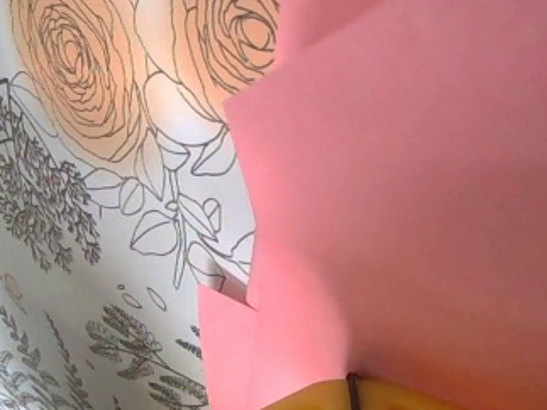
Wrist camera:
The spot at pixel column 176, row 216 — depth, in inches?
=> 4 inches
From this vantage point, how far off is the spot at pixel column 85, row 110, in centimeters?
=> 12 centimeters
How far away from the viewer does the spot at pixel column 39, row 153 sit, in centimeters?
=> 14 centimeters
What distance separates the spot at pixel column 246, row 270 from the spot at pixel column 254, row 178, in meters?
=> 0.02 meters
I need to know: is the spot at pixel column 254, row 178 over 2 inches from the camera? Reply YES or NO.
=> YES
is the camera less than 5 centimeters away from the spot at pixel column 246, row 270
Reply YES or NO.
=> NO
